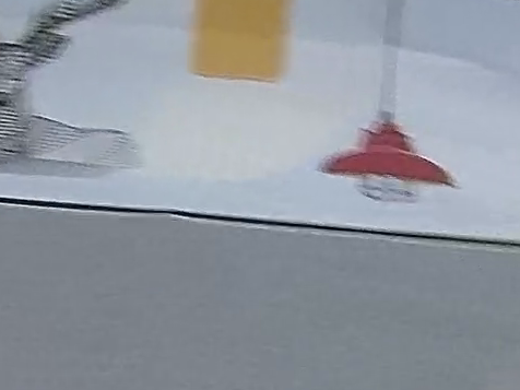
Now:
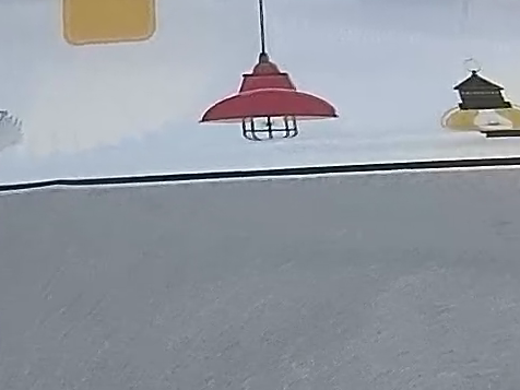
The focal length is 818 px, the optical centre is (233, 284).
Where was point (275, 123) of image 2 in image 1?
[392, 184]
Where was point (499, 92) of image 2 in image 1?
out of view
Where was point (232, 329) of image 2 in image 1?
[339, 385]
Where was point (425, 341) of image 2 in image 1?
out of view
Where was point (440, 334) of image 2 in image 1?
out of view
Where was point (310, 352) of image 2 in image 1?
out of view
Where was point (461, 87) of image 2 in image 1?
out of view
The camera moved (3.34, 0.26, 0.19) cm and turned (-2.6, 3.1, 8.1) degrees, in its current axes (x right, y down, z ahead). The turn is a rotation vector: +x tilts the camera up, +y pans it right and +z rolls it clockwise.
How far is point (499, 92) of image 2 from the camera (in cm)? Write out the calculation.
Same point in image 1: out of view, so can't triangulate
Depth ≈ 50.3 cm
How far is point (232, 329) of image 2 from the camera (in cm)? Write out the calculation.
Same point in image 1: (339, 385)
Lens distortion: small
With the camera's turn undone = (339, 385) rotated by (2.6, -3.1, -8.1) degrees = (304, 334)
Disparity in x = 304 − 232 = 72 px
Pixels from centre = 304 − 233 = 71 px
Depth = (focal length × move right − pixels from centre × move ahead) / disparity = (818 × 3.34 − 71 × 0.19) / 72 = (2732.12 − 13.49) / 72 = 2718.63 / 72 = 37.8 cm
